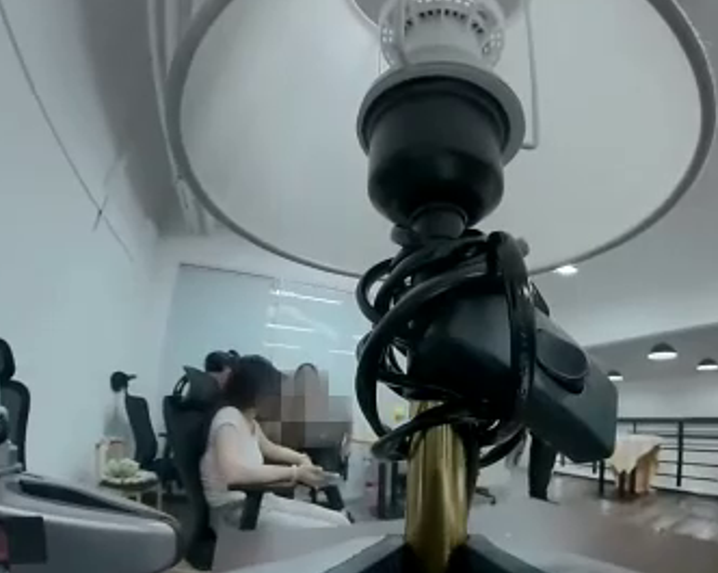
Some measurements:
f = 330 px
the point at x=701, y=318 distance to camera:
8.9ft
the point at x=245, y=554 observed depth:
1.6ft
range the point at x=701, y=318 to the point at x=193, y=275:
20.3ft
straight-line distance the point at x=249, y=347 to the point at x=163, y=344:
3.0ft
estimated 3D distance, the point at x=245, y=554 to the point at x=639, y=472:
13.8ft
